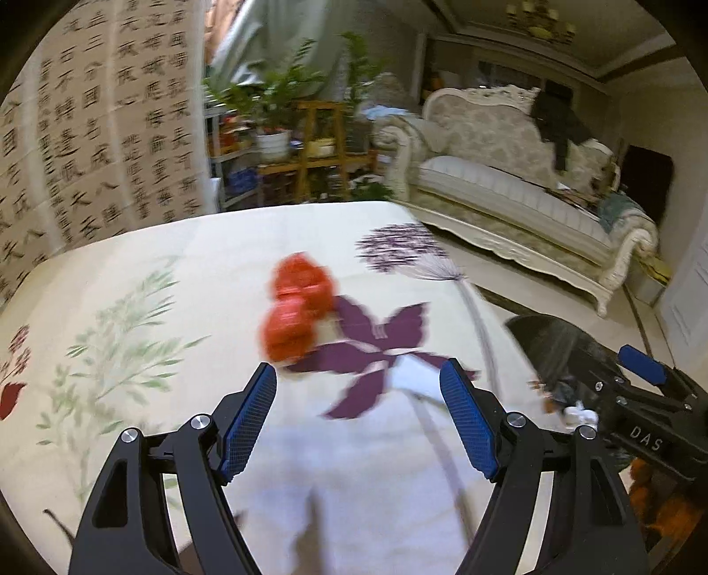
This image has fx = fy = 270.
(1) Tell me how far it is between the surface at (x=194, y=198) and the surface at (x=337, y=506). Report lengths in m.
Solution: Roughly 1.070 meters in a straight line.
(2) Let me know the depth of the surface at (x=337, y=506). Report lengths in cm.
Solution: The camera is 11.5 centimeters from the surface at (x=337, y=506).
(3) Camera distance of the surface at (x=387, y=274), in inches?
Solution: About 10.6 inches from the camera.
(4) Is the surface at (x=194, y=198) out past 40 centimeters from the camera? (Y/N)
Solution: Y
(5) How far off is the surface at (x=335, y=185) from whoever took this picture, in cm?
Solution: 129.0 centimeters or so.
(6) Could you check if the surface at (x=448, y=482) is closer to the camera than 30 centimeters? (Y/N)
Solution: Y
